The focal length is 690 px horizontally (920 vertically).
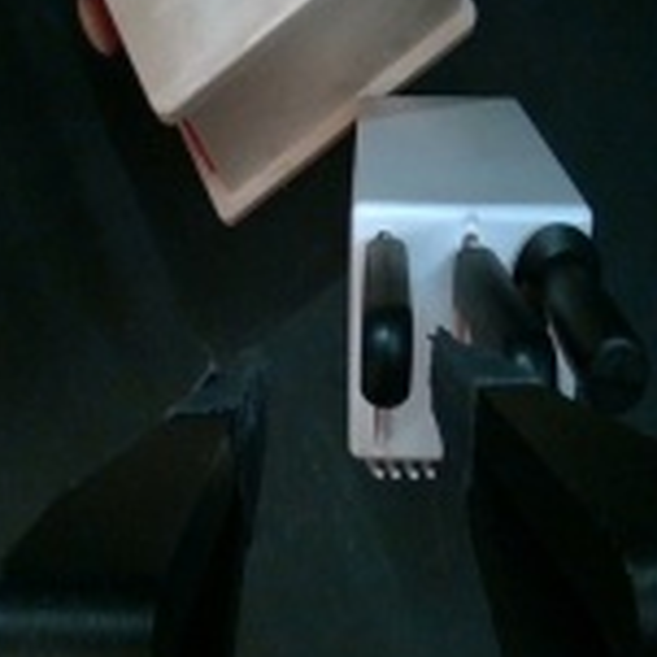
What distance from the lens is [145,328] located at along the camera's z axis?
336mm

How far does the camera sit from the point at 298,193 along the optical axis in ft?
1.117

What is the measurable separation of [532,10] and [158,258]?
21.2cm

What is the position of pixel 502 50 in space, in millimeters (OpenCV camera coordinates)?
(88, -106, 343)

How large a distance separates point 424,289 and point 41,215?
0.227 m

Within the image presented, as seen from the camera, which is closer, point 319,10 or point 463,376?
point 463,376

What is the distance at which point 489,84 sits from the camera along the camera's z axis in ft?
1.119

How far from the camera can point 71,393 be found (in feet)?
1.095

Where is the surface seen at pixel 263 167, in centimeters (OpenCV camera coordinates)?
(-3.1, -5.8, 32.8)

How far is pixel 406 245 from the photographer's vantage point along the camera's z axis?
8.03 inches

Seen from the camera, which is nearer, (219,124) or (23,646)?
(23,646)

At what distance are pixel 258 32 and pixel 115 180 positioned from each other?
0.466 feet

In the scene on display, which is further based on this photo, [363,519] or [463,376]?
[363,519]

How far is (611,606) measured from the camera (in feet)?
0.257

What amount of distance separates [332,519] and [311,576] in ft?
0.071

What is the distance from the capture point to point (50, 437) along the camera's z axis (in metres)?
0.332

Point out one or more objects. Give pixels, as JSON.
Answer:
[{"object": "knife block", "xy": [459, 163]}]

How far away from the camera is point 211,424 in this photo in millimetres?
110
